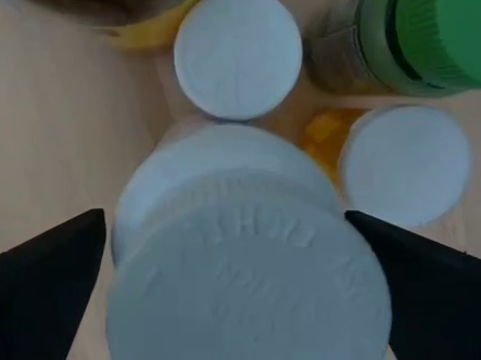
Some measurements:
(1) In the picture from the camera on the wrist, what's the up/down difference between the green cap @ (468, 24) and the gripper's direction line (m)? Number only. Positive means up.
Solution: 0.060
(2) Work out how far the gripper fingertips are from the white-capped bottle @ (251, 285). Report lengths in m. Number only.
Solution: 0.052
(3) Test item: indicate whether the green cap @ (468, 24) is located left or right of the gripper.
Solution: right
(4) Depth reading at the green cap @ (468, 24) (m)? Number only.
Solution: 0.090
